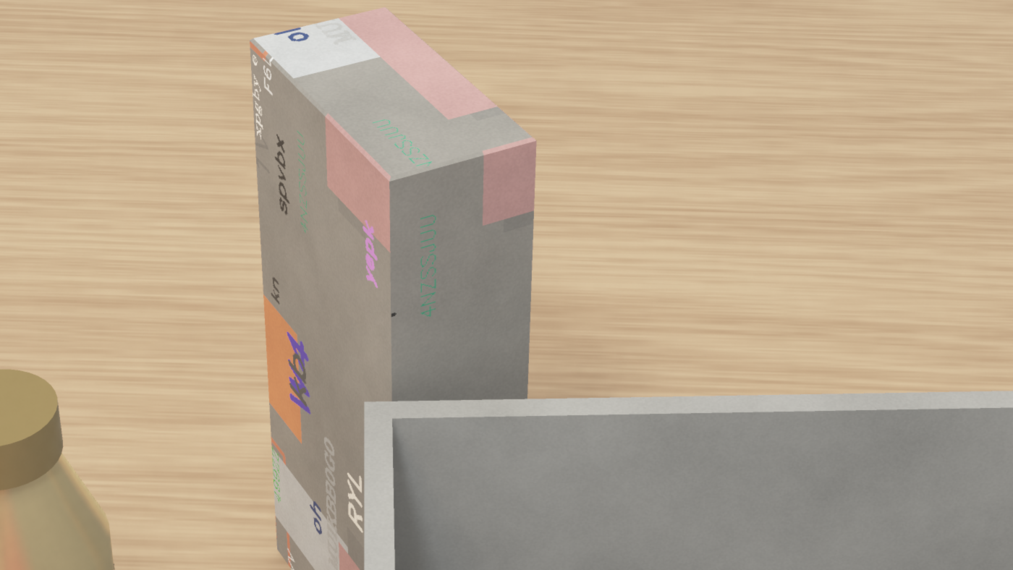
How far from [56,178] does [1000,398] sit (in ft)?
1.43

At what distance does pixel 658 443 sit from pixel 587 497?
0.96 inches

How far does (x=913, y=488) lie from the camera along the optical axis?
21.10 inches

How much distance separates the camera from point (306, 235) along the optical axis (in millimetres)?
550

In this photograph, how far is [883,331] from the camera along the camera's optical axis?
755 mm

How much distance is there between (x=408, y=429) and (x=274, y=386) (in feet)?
0.34

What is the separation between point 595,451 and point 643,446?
0.01m

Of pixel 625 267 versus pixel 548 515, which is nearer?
pixel 548 515

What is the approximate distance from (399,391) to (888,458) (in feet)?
0.41

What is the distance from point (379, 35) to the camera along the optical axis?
0.55 m

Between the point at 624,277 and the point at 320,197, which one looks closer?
the point at 320,197

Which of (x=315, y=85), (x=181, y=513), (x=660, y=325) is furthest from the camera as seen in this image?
(x=660, y=325)

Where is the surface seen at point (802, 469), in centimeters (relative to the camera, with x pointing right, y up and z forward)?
(7.6, -4.7, 53.0)

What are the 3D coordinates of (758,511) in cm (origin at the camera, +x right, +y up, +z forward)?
(6.5, -5.9, 53.7)

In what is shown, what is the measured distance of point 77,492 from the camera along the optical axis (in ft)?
1.65

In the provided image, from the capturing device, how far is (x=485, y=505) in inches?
20.91

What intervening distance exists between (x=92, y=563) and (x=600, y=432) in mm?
129

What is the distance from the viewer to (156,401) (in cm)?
71.1

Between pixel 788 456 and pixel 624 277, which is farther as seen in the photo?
pixel 624 277

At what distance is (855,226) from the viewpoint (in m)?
0.81

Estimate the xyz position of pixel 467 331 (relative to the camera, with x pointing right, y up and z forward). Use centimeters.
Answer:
(-1.0, -1.2, 53.0)

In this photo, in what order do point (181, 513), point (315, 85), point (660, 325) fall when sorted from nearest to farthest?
1. point (315, 85)
2. point (181, 513)
3. point (660, 325)

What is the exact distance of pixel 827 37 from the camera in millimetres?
943
